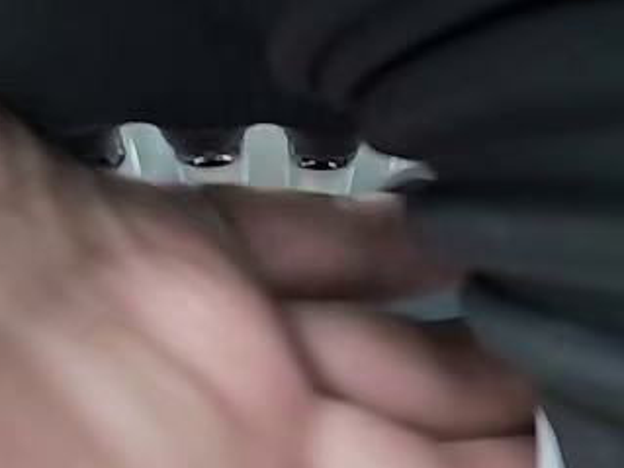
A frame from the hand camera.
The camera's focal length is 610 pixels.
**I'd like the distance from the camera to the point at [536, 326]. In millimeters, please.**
67 mm

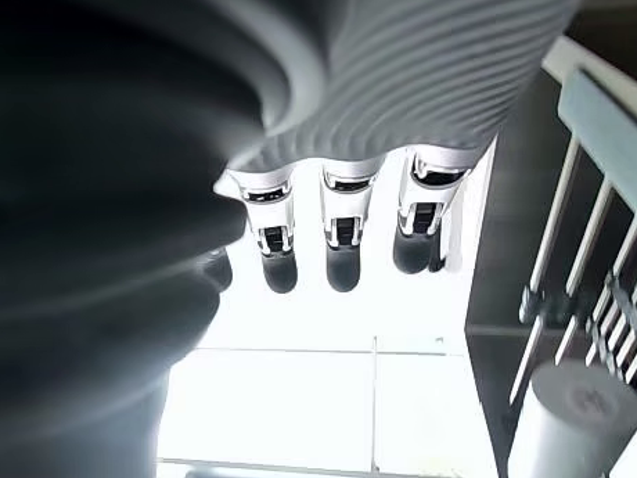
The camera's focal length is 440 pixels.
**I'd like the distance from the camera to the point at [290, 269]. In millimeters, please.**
182 mm

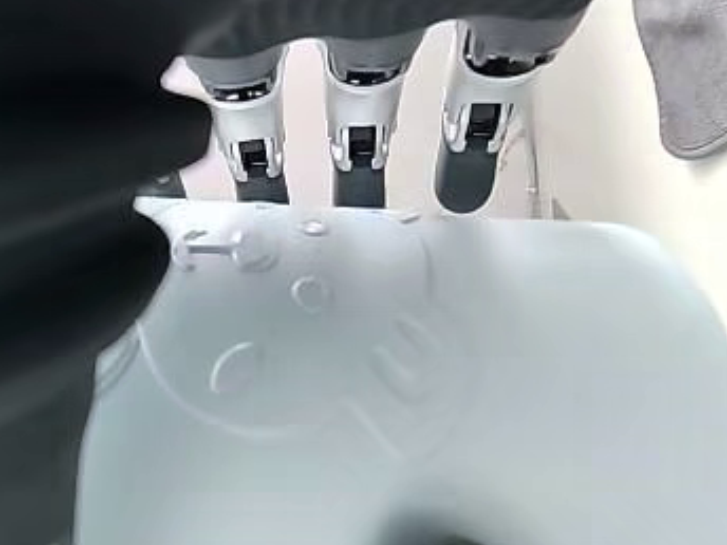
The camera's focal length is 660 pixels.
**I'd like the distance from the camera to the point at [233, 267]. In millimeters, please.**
103 mm

